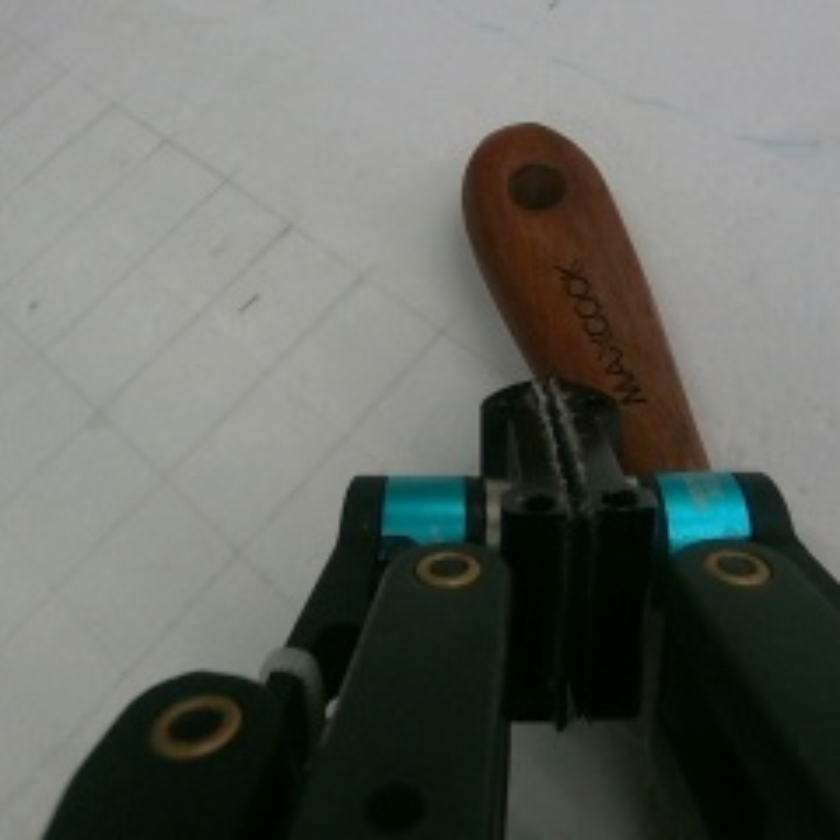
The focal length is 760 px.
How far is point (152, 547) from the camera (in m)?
0.119
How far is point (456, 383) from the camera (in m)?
0.122
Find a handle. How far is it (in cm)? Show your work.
Location: (551, 239)
Edge pixels: (514, 335), (644, 283)
Size in pixels = √((644 − 514)² + (335 − 283)²) = 140 px
Actual size ≈ 2.1 cm
Depth = focal length × actual size / size in pixels = 760 × 2.1 / 140 = 11.4 cm
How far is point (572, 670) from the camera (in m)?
0.078
